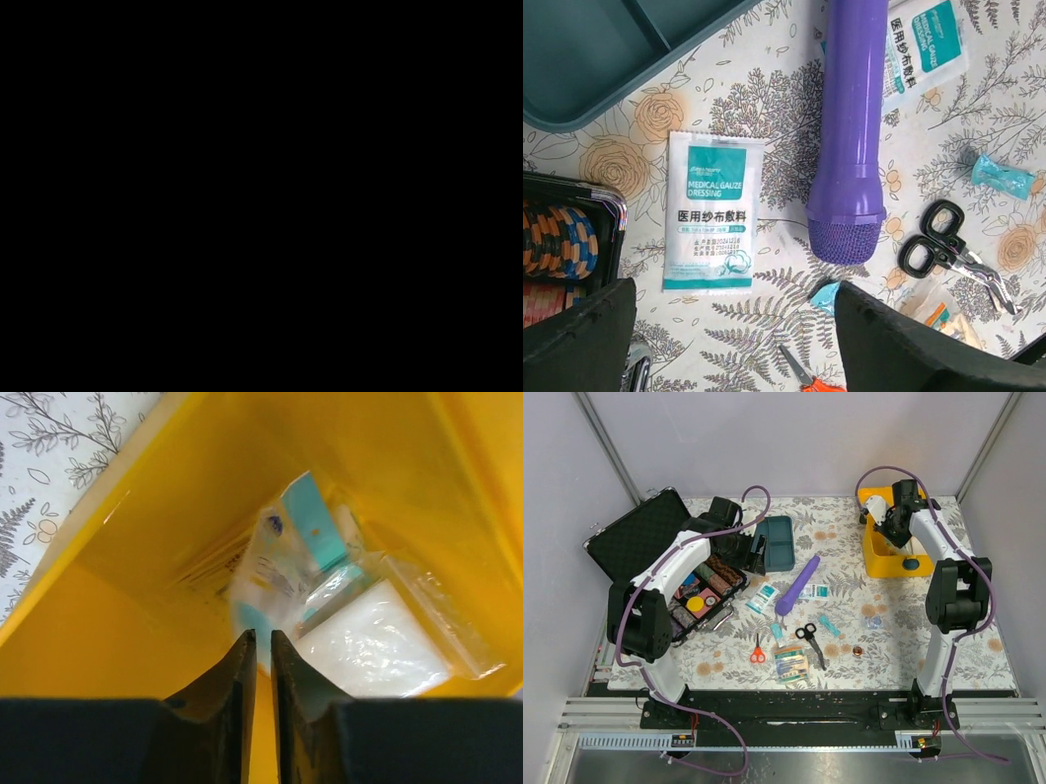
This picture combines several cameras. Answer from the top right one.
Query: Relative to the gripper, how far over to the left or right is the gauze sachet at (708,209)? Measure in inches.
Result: Left: 0.6 in
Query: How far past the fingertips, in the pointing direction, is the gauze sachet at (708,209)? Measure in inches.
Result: 3.9 in
